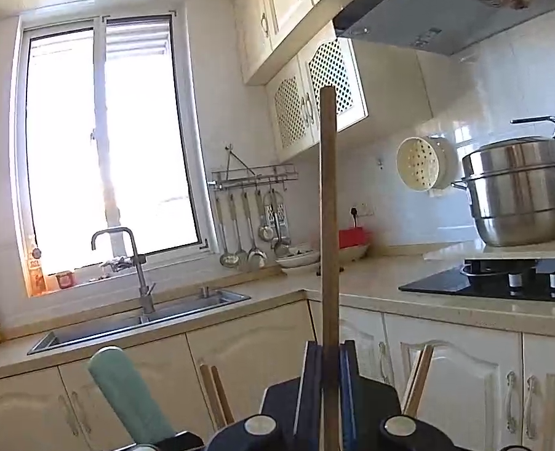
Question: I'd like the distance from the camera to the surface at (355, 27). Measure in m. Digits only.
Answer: 0.959

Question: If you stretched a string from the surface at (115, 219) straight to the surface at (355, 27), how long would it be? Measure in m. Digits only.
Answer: 1.303

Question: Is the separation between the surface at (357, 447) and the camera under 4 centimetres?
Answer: no

